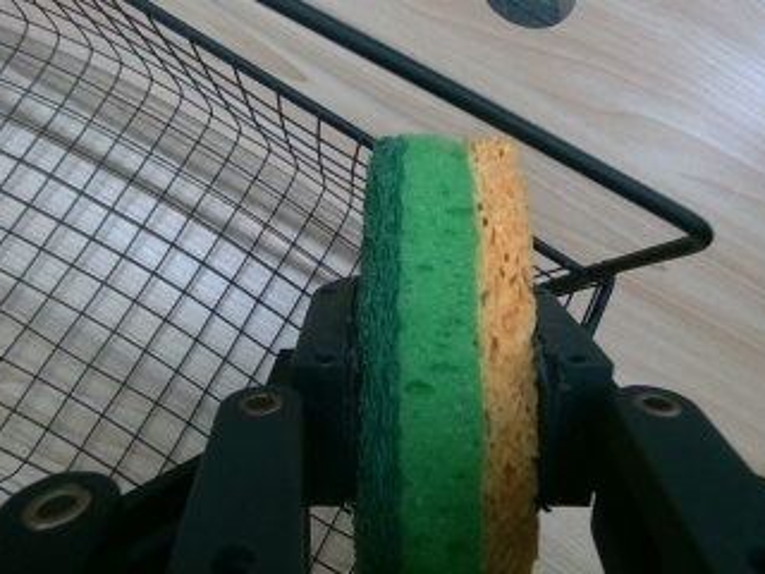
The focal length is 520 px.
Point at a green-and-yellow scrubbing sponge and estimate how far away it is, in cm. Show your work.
Pixel: (445, 307)
Edges: (362, 355), (531, 355)
Apparent size = 531 - 362 = 169 px
Real size ≈ 2.5 cm
Depth = focal length * real size / apparent size = 520 * 2.5 / 169 = 7.7 cm
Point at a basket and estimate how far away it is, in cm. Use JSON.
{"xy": [118, 194], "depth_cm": 19.8}
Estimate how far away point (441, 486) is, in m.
0.069
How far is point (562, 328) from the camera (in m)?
0.084
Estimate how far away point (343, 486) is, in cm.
7.8
